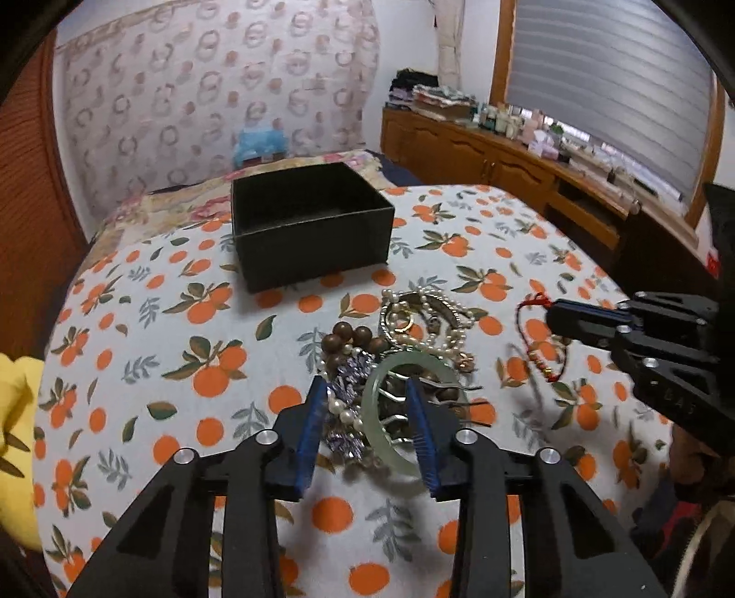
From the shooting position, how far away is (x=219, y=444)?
0.449 ft

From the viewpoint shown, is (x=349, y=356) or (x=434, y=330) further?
(x=434, y=330)

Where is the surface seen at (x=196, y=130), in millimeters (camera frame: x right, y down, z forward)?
(-1138, -1217, 1343)

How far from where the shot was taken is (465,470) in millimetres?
67

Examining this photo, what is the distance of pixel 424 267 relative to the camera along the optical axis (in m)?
0.257

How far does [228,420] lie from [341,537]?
9.4 centimetres

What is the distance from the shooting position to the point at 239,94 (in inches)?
52.19

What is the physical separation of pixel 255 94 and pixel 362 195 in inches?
75.72

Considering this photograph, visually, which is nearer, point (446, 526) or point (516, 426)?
point (446, 526)

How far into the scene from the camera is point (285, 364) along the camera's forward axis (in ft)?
0.587

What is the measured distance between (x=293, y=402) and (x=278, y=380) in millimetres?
19

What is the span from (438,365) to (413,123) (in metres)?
2.036

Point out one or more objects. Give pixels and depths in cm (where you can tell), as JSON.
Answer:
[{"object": "orange-print tablecloth", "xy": [138, 322], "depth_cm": 18.9}, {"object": "black open box", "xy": [313, 230], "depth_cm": 20.0}, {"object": "pale green bangle", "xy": [371, 414]}, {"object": "wooden cabinet", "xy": [506, 155], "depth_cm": 115.3}]

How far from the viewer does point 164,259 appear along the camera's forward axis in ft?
0.810

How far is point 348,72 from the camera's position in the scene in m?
1.491

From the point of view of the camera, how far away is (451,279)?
0.813 feet

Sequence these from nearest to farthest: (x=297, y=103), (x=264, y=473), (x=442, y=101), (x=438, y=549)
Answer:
(x=264, y=473) < (x=438, y=549) < (x=442, y=101) < (x=297, y=103)

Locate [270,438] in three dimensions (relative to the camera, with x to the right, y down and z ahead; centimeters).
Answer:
(-2.9, 3.8, 7.6)
